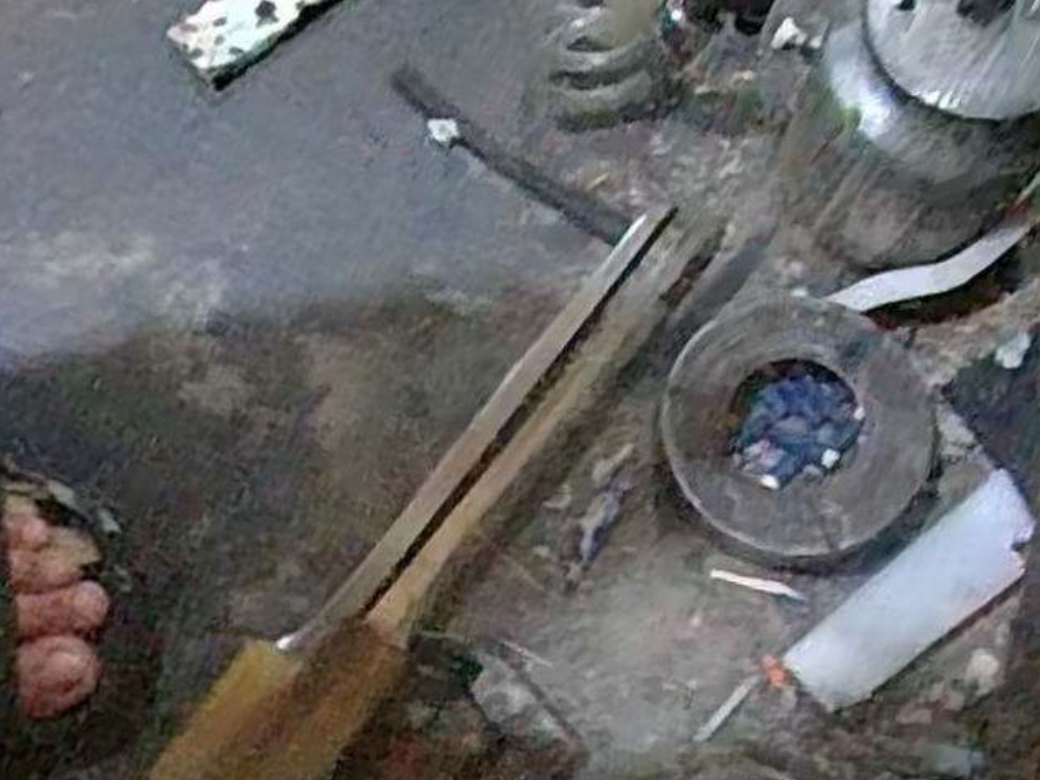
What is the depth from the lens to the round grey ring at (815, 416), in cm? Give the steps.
Edge pixels: (658, 432), (939, 432)
Physical size across the line of sight ~ 11.8 cm
Size in pixels = 939 - 658 = 281 px
Focal length ~ 1250 px
Distance from the camera = focal length * physical size / size in pixels = 1250 * 11.8 / 281 = 52.5 cm
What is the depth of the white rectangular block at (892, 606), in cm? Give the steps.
Edge pixels: (807, 694), (1026, 503)
Physical size across the line of sight ~ 12.0 cm
Size in pixels = sqrt((1026 - 807)**2 + (694 - 503)**2) = 291 px
Distance from the camera = focal length * physical size / size in pixels = 1250 * 12.0 / 291 = 51.5 cm
